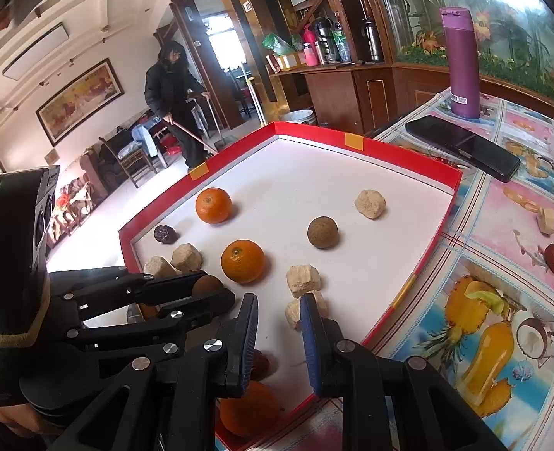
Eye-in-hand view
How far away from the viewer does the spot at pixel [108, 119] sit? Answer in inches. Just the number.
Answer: 136.8
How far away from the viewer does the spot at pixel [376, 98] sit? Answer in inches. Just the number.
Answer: 47.3
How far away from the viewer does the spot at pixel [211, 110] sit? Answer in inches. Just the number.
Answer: 124.2
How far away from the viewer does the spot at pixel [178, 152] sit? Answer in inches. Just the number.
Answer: 138.2
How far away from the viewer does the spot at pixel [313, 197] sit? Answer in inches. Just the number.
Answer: 8.7
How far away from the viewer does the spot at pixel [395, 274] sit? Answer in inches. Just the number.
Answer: 5.7
